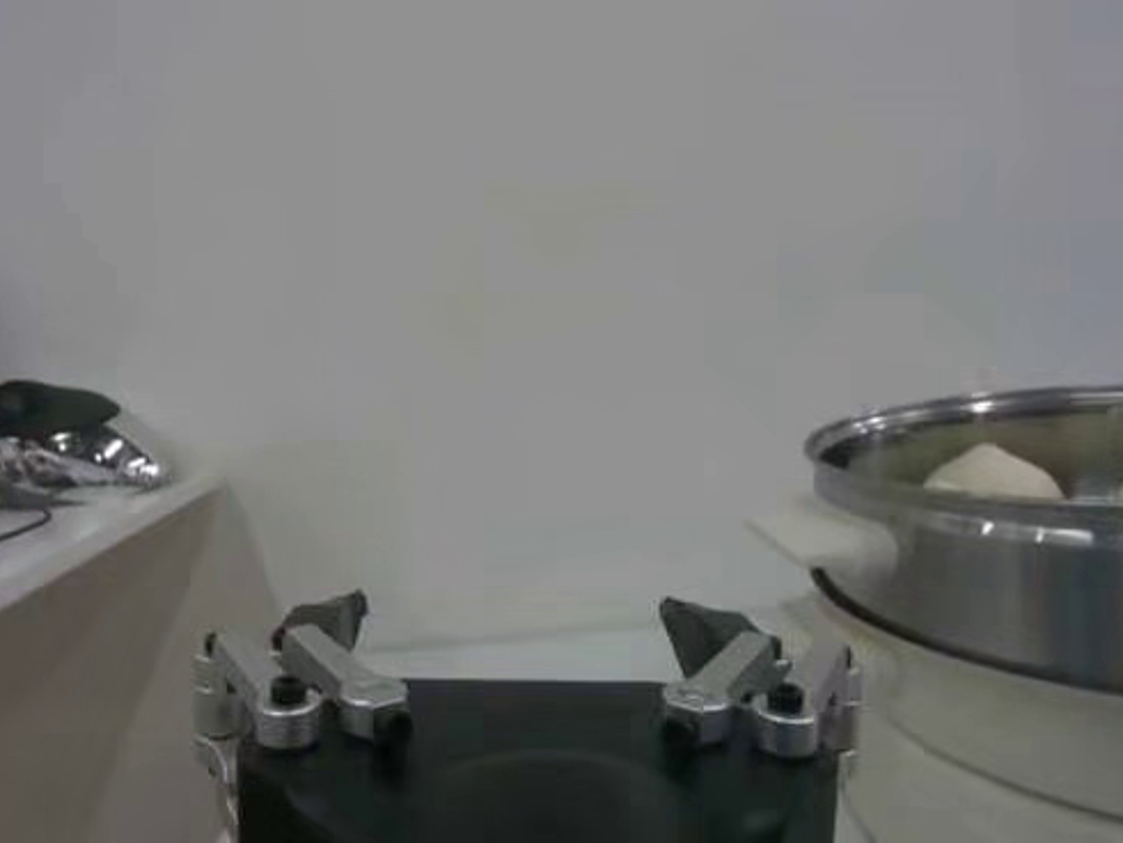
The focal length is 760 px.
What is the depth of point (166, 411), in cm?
74.7
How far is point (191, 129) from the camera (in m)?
0.709
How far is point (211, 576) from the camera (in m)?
0.769
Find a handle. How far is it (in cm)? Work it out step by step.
Location: (821, 537)
Edge pixels: (768, 515), (893, 566)
Size in pixels = sqrt((893 - 768)**2 + (566 - 515)**2) = 135 px
Real size ~ 6.7 cm
Distance = focal length * real size / size in pixels = 760 * 6.7 / 135 = 37.7 cm
